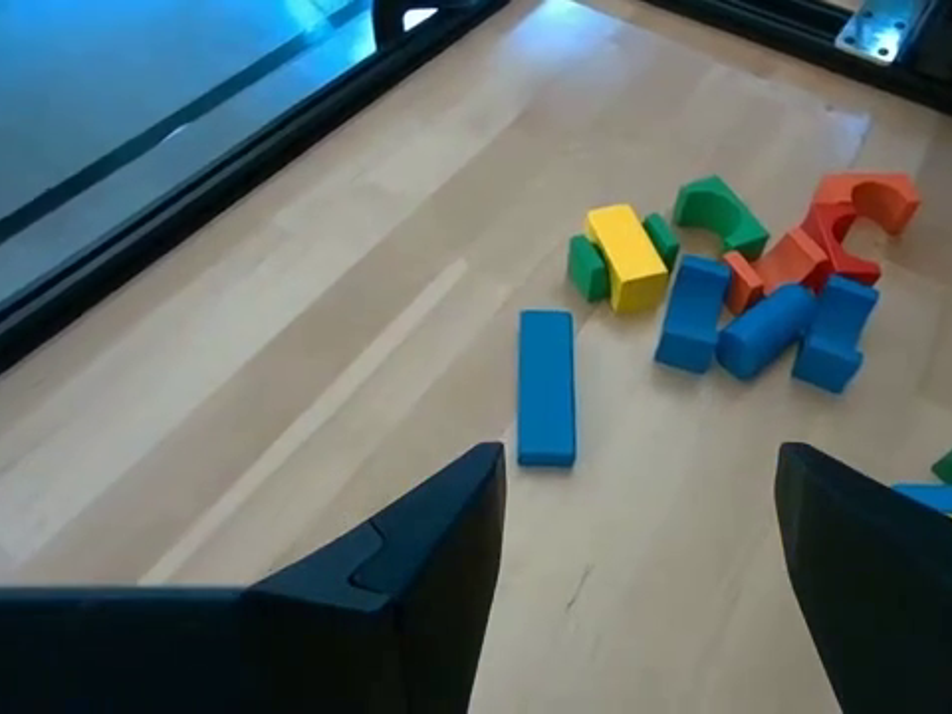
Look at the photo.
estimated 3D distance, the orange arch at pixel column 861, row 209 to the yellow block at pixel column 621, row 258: 19.6 cm.
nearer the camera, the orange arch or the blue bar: The blue bar.
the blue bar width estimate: 3.0 cm.
